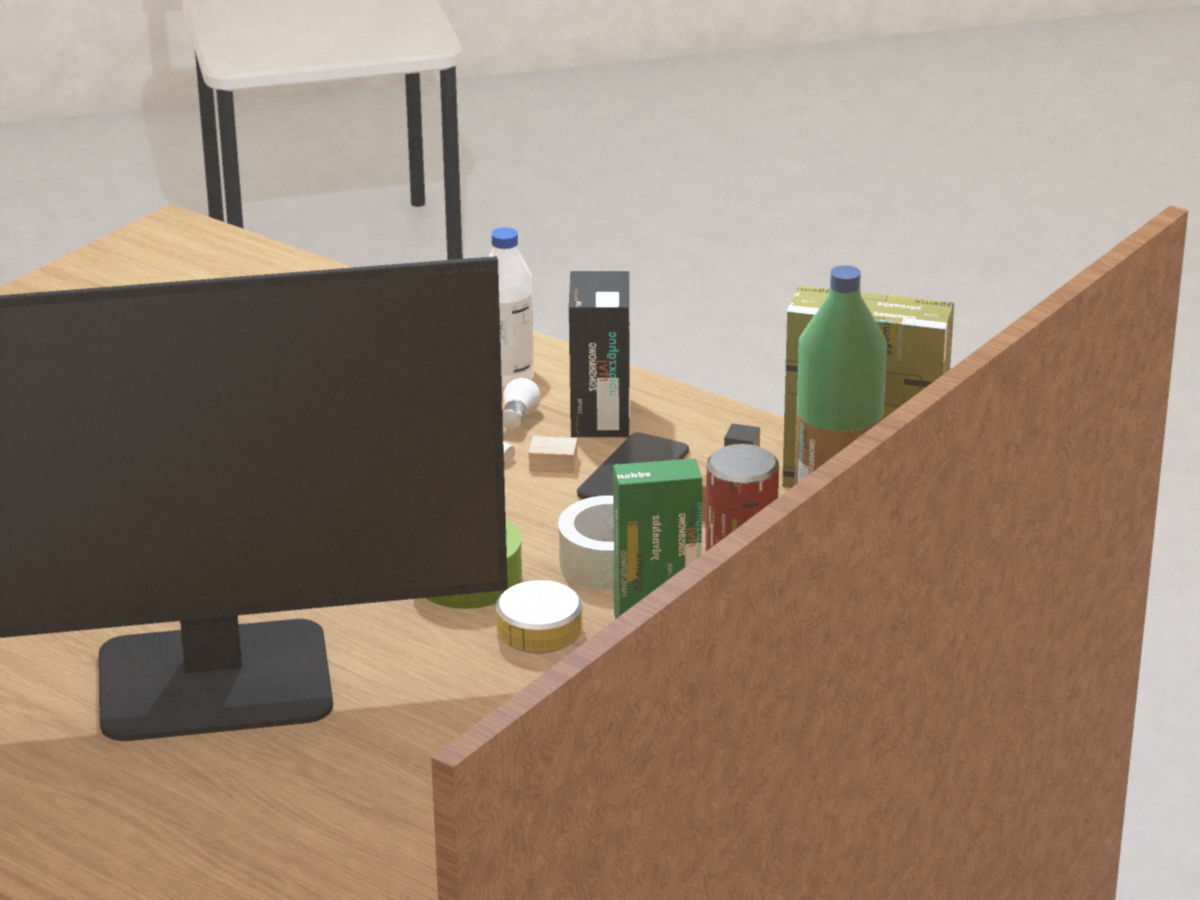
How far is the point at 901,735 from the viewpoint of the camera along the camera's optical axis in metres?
2.58

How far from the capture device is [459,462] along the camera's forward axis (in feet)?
8.69

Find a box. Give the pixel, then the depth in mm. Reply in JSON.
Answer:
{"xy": [653, 526], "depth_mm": 2738}

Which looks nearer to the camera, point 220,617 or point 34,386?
point 34,386

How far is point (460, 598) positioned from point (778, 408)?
1.88m

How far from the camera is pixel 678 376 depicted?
474.3cm

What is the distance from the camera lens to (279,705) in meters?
2.68

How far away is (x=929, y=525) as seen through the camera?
249.1 cm

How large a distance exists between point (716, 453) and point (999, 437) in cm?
40.9

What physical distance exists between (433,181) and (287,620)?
2.71m

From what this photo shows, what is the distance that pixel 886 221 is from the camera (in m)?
5.26

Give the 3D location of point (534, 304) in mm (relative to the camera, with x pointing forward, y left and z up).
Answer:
(4976, 115, 256)

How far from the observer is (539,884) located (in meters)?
2.13

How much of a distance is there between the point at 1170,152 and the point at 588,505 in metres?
2.90

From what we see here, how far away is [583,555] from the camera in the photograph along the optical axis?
9.366ft

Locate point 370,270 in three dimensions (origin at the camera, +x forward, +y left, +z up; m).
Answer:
(2.535, 0.206, 0.161)

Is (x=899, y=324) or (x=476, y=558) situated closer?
(x=476, y=558)

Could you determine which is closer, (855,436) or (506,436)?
(855,436)
